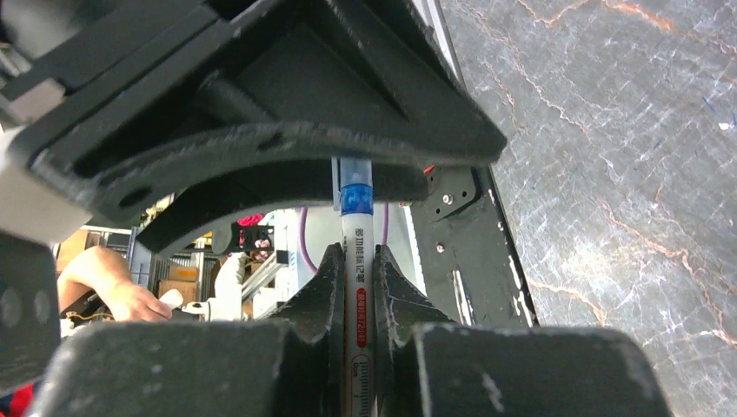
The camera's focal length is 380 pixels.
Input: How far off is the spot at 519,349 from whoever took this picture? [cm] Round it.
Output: Maybe 3 cm.
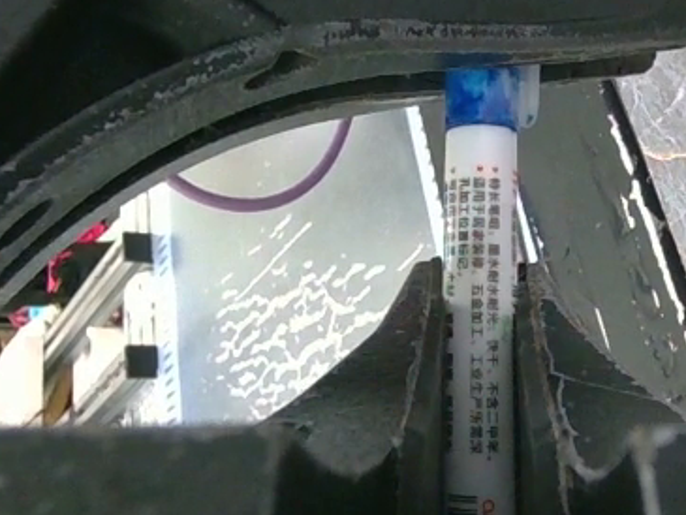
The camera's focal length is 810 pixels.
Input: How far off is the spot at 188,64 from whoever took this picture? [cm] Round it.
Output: Maybe 9 cm.
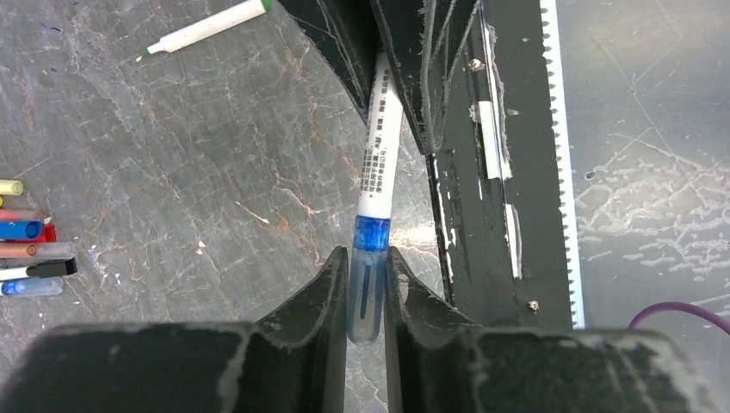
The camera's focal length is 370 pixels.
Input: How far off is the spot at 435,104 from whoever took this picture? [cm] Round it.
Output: Maybe 13 cm.
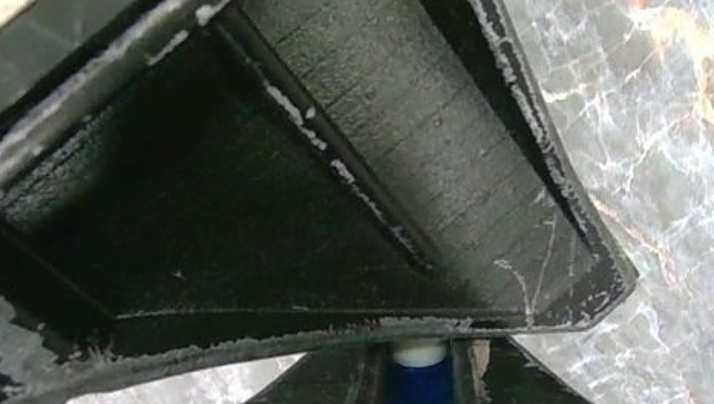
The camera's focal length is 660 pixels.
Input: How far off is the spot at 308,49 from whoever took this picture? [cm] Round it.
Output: Maybe 8 cm.
